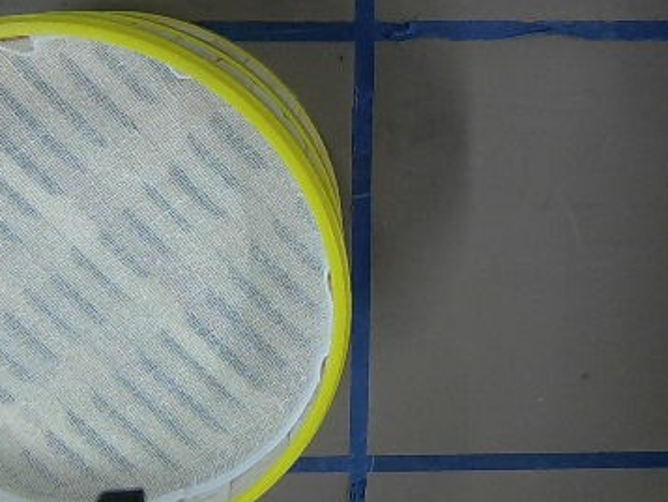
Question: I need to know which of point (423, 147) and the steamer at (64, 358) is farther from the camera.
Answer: Point (423, 147).

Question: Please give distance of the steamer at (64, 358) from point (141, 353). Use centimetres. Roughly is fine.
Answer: 3 cm.

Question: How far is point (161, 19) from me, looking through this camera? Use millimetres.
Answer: 398 mm.

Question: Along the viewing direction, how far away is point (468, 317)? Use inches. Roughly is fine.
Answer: 19 in.

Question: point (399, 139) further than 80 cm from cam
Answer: No.

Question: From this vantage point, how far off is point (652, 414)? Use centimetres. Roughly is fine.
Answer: 49 cm.

